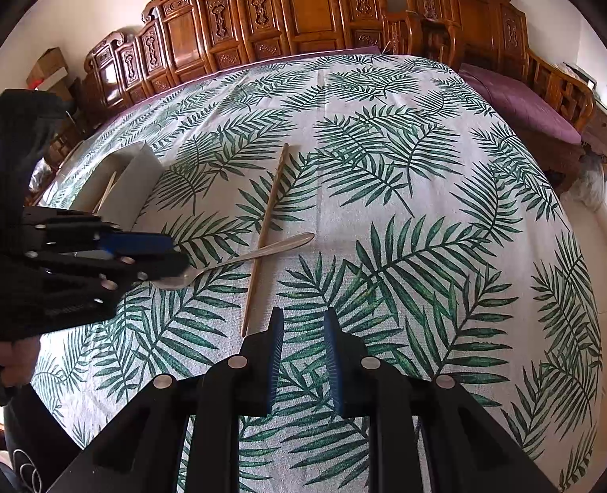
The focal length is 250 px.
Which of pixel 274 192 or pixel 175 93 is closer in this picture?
pixel 274 192

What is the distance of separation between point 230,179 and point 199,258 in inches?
3.81

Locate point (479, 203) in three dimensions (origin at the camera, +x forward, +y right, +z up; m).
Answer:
(0.182, 0.162, 0.042)

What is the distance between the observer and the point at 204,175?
0.264 metres

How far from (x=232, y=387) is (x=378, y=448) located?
0.045 metres

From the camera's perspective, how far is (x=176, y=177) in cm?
27.7

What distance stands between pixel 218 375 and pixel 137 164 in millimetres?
286

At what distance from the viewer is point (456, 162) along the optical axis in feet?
0.705

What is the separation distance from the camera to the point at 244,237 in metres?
0.202

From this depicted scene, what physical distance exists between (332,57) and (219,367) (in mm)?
627

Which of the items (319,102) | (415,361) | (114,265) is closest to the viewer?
(114,265)

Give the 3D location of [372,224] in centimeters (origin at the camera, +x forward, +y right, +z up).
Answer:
(18.9, 5.4, 1.7)

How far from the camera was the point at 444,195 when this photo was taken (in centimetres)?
19.4

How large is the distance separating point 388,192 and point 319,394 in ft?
0.555

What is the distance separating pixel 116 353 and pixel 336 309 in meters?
0.200

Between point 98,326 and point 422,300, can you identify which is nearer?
point 422,300

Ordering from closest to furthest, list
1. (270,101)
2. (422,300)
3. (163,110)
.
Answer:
(422,300)
(270,101)
(163,110)

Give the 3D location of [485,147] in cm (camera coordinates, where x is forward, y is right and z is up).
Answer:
(22.4, 22.4, 12.5)

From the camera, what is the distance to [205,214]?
0.743 ft

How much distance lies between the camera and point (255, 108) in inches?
13.50

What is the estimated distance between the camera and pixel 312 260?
0.180m

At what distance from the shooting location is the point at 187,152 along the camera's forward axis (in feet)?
1.003
